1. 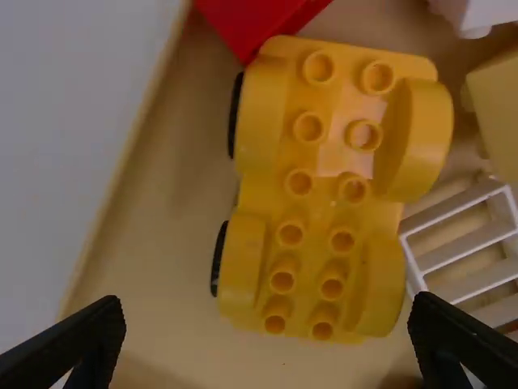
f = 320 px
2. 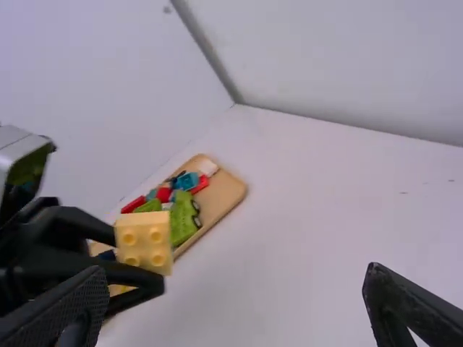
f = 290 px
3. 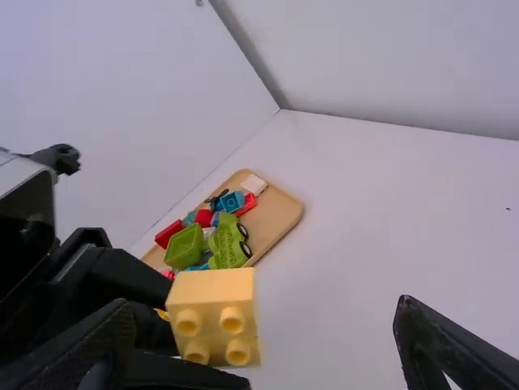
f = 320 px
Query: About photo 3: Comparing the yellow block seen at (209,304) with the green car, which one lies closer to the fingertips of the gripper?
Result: yellow block
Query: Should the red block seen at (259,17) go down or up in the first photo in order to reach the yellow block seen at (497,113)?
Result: down
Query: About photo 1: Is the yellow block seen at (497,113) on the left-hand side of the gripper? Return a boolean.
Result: False
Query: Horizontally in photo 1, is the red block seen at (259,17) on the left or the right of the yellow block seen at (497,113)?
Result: left
